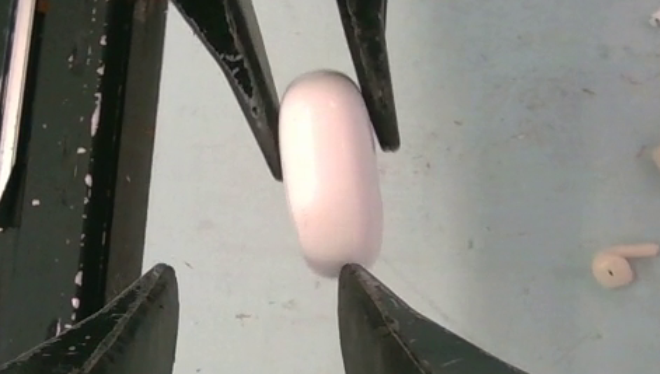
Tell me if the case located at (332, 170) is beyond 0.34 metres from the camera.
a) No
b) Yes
a
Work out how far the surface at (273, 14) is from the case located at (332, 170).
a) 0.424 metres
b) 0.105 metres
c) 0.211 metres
c
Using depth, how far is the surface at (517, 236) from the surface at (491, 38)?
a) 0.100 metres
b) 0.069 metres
a
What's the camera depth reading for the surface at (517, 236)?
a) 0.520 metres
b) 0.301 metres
b
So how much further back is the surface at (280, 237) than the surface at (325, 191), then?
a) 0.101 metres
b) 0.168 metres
b
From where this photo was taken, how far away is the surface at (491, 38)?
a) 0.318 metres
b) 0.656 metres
a
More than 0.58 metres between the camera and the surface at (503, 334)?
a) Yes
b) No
b
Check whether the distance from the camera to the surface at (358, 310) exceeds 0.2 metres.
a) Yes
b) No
b
